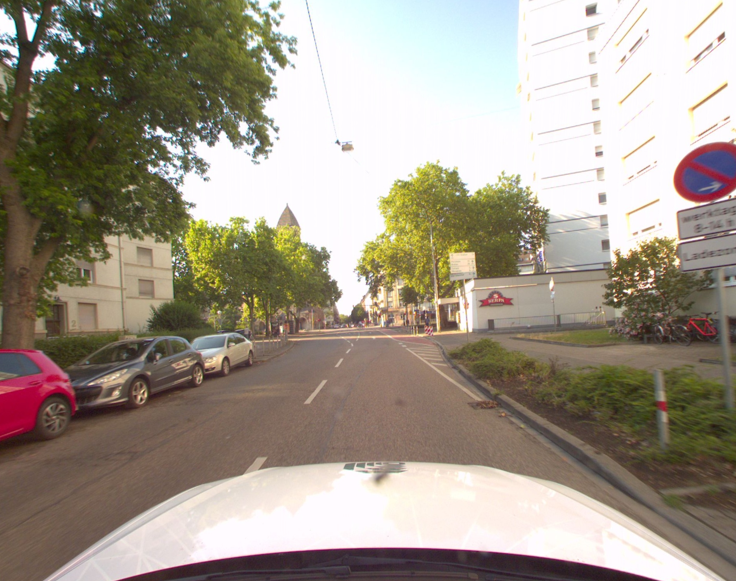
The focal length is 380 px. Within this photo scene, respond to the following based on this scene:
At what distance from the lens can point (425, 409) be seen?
6.42 metres

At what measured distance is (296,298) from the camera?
66.0m

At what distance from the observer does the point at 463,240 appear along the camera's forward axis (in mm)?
40760

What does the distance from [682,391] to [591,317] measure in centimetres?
2872

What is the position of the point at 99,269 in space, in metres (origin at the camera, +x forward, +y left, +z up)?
(25.90, 18.27, 1.33)

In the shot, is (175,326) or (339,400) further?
(175,326)

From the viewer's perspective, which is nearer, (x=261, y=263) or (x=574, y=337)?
(x=574, y=337)

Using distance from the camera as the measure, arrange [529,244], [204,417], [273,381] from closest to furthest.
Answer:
1. [204,417]
2. [273,381]
3. [529,244]

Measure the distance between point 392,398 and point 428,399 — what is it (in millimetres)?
720

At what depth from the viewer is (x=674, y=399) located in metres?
4.34

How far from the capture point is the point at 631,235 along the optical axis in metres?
18.8

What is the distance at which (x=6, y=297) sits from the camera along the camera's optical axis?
10.6m

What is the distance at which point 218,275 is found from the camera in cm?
4656

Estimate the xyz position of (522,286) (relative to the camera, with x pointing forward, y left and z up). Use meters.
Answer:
(30.32, -12.45, 0.25)

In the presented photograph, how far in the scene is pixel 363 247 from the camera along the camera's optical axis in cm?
4581

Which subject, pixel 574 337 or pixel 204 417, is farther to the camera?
pixel 574 337

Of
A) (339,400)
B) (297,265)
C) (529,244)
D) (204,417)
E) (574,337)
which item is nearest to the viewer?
(204,417)

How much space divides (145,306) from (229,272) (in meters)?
12.9

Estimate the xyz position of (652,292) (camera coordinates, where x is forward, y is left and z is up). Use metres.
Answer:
(14.27, -10.79, -0.10)

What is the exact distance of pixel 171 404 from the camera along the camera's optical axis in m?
8.02

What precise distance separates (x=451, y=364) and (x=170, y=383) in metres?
8.62

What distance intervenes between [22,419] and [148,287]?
35106 mm

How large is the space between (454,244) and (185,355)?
31.2 metres
